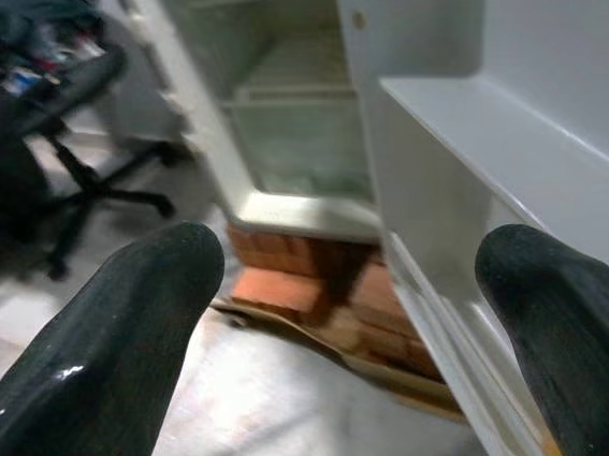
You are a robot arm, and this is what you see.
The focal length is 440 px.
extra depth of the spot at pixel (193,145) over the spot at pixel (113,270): 0.72 meters.
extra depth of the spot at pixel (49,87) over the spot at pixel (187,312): 0.96 meters.
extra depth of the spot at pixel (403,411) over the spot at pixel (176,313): 0.72 meters.
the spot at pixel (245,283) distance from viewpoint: 1.01 meters.
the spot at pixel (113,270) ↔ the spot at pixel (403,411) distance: 0.83 meters.
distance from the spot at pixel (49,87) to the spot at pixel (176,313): 1.18 meters.
